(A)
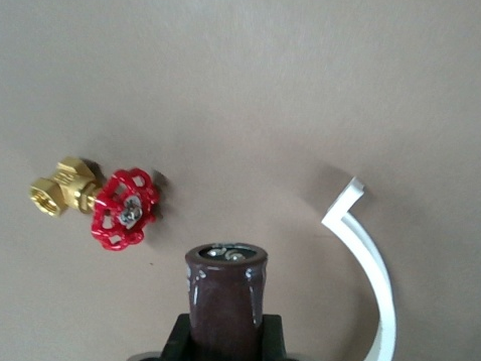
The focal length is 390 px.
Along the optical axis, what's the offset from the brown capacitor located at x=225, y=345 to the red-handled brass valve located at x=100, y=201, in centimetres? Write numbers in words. eight centimetres
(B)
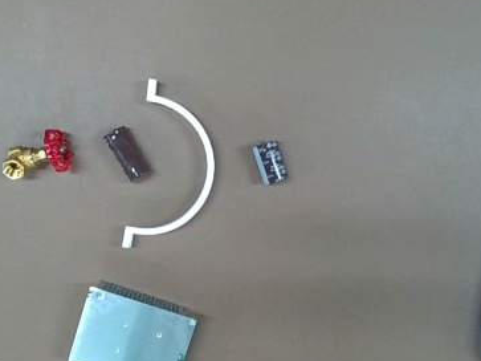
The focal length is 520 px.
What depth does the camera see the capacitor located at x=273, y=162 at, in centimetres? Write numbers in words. sixty centimetres
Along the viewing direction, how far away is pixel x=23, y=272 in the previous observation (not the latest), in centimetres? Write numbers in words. thirty centimetres
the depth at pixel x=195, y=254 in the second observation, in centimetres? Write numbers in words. sixty-two centimetres
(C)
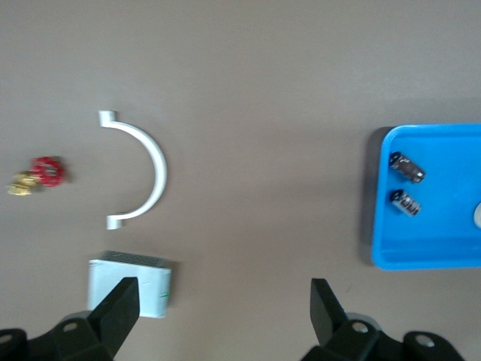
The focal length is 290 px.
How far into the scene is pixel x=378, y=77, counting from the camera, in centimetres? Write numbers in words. forty-nine centimetres
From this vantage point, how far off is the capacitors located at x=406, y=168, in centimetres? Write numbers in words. fifty centimetres
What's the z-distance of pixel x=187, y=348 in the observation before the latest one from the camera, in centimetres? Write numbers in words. fifty-nine centimetres
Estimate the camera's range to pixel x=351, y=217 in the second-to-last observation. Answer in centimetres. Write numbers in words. sixty-four centimetres
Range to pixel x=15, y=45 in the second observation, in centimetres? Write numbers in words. fifty-nine centimetres
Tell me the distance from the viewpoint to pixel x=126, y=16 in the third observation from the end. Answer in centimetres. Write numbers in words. twenty-five centimetres
